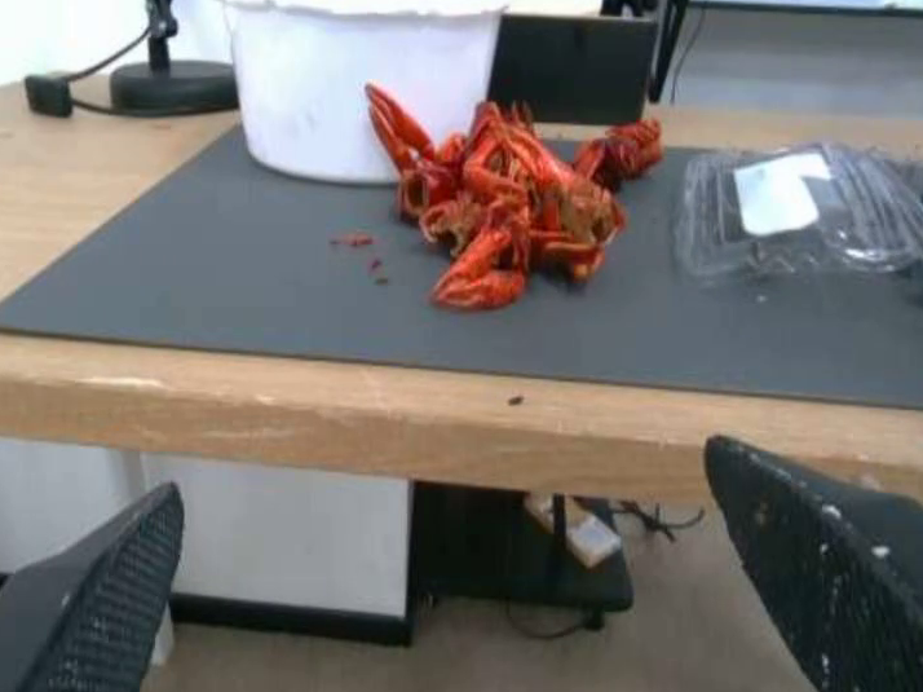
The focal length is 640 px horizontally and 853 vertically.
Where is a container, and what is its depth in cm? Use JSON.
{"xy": [308, 49], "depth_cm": 40.9}
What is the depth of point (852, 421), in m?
0.23
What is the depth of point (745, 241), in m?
0.34
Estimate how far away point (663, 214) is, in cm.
42.2
